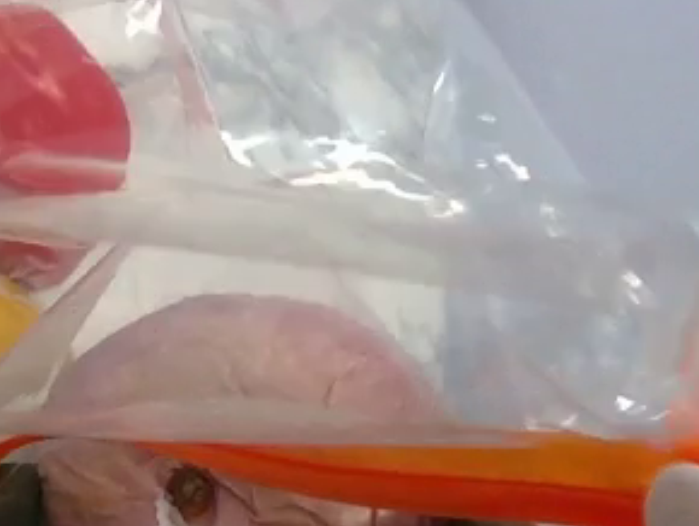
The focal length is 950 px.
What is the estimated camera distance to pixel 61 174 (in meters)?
0.22

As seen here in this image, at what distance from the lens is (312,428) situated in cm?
12.2

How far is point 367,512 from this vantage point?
12.6 centimetres

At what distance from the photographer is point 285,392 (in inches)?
5.06

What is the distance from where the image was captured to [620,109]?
0.70m

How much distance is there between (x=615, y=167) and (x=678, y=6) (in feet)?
0.37

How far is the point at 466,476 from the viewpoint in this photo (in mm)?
108

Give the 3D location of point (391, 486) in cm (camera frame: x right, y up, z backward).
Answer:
(0.5, -2.7, -11.2)

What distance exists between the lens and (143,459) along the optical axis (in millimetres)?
129

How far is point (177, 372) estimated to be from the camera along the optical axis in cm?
13.0

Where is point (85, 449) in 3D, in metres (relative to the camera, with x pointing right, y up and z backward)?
(-0.038, -0.026, -0.130)

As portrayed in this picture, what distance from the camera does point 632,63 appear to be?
701 mm

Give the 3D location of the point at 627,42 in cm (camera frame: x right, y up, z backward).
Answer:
(19.4, 15.2, -70.2)
